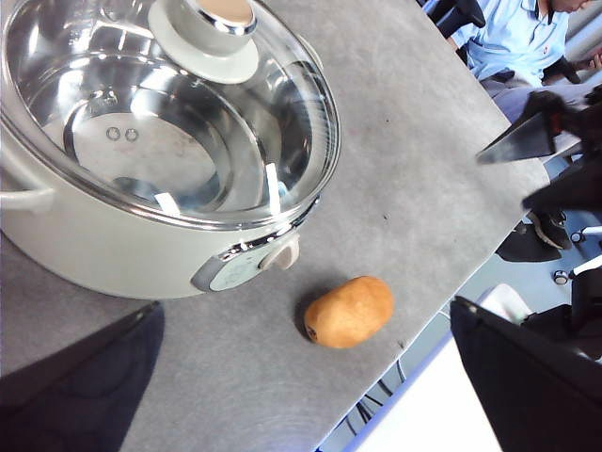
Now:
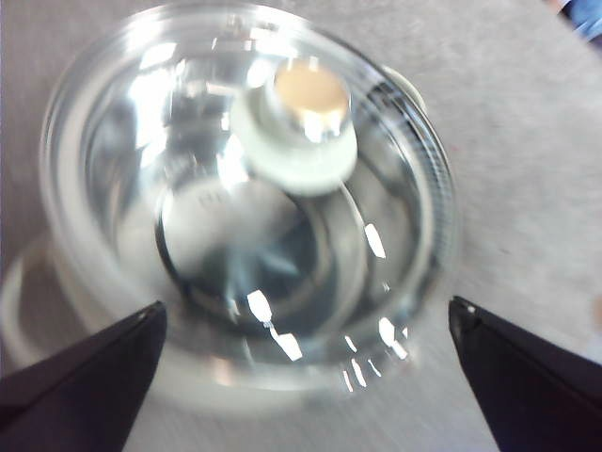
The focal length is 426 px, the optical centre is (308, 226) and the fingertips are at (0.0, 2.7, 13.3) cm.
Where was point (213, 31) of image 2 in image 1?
out of view
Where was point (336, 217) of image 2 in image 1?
[241, 160]
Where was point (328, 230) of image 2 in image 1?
[233, 173]
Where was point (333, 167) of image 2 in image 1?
[236, 69]
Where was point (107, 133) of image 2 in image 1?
[34, 32]
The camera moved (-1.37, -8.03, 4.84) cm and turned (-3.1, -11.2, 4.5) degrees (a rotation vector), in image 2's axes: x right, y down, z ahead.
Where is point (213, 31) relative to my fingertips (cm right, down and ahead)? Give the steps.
In image 1: out of view, so can't triangulate
Depth by eye: about 28.4 cm
Right of the camera: about -6.2 cm
Down from the camera: about -12.9 cm
From the fingertips = (right, down, depth) - fingertips = (-6.2, -12.9, 28.4) - (0.0, 2.7, 13.3) = (-6.2, -15.6, 15.1) cm
Would closing now pinch that exact spot? no
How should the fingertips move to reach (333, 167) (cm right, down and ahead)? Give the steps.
In image 1: (236, 69)
Lens distortion: small
With the camera's turn undone = (236, 69) rotated by (3.1, 11.2, -4.5) degrees = (306, 48)
Shift in y = 48 - 167 = -119 px
Pixels from centre = 48 - 226 = -178 px
Depth = (focal length * move down - pixels from centre * move ahead) / shift = (426 * (-8.03) - (-178) * 4.84) / (-119) = (-3420.78 - (-861.52)) / (-119) = -2559.26 / (-119) = 21.5 cm
Right of the camera = (x - centre x) * depth / focal length = (333 - 308) * 21.5 / 426 = 1.3 cm
Down from the camera = (y - centre y) * depth / focal length = (167 - 226) * 21.5 / 426 = -3.0 cm
From the fingertips = (right, down, depth) - fingertips = (1.3, -3.0, 21.5) - (0.0, 2.7, 13.3) = (1.3, -5.7, 8.2) cm
Would closing now pinch that exact spot? no
